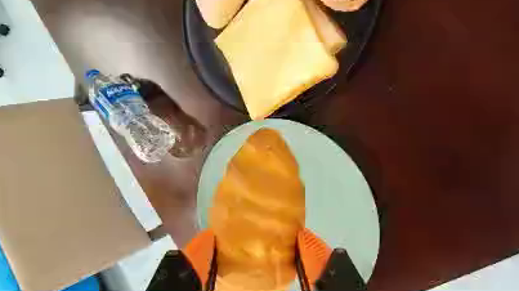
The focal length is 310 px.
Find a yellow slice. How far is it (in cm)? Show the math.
Position in the image: (271, 44)
Edge pixels: (246, 4), (297, 95)
Apparent size = sqrt((297 - 246)^2 + (95 - 4)^2) = 104 px
True size: about 11.5 cm
Distance = focal length * true size / apparent size = 310 * 11.5 / 104 = 34.3 cm
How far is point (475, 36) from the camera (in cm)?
26.9
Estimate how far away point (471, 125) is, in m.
0.28
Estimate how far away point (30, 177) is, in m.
0.69
